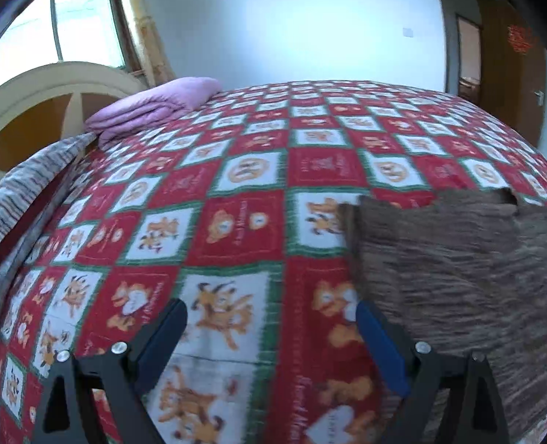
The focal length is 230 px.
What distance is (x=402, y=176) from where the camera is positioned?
254mm

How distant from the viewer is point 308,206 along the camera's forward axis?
0.222 m

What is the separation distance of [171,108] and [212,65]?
1173mm

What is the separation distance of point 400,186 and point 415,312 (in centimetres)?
16.9

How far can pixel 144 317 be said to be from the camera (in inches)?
5.95

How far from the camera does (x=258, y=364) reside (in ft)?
0.386

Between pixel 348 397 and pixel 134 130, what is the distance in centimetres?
93.5

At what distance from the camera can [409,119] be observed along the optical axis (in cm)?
41.6

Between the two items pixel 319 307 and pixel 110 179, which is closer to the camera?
pixel 319 307

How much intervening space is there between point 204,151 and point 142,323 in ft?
0.995

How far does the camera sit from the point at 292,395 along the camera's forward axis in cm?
10.0

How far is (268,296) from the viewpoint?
15.5 centimetres

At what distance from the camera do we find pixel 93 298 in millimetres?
167

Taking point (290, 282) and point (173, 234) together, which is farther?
point (173, 234)

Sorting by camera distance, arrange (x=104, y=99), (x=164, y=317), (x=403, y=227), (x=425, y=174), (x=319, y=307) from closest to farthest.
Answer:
1. (x=164, y=317)
2. (x=319, y=307)
3. (x=403, y=227)
4. (x=425, y=174)
5. (x=104, y=99)

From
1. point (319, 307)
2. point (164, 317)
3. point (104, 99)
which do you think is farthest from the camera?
point (104, 99)

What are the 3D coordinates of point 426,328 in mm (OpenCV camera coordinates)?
(100, 66, 108)

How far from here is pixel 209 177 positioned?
29.2cm

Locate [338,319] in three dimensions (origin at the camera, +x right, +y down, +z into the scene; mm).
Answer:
(44, 64, 134)

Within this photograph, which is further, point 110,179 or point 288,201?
point 110,179

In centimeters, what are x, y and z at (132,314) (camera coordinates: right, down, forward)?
(-12.1, 7.8, 15.3)

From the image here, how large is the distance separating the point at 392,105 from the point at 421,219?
50.0 cm

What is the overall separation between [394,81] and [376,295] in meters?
2.094
